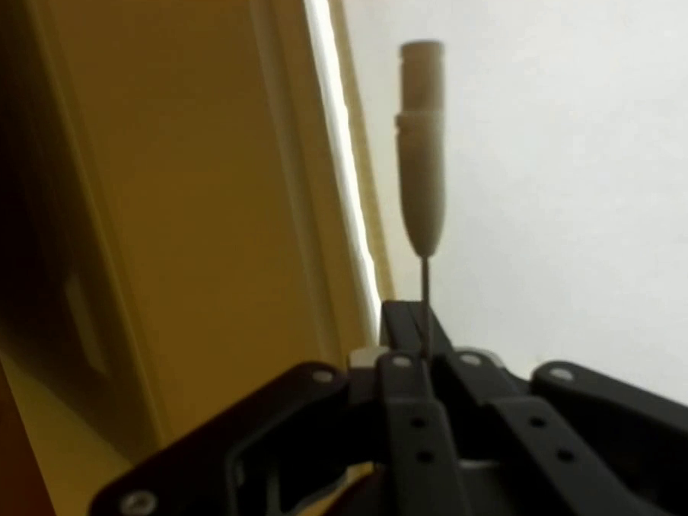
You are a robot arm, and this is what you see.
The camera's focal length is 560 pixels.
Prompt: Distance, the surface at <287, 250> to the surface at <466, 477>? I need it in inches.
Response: approximately 4.8 inches

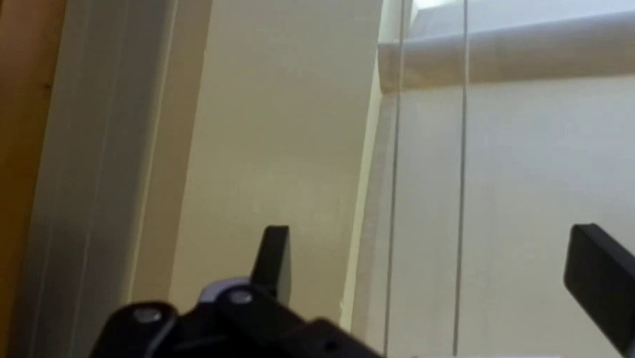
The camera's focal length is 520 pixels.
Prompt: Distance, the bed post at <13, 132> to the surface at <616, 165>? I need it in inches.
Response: approximately 14.0 inches

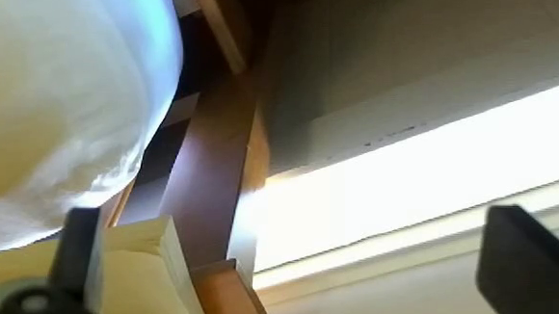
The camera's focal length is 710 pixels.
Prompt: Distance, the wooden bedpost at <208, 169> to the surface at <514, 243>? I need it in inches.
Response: approximately 21.0 inches

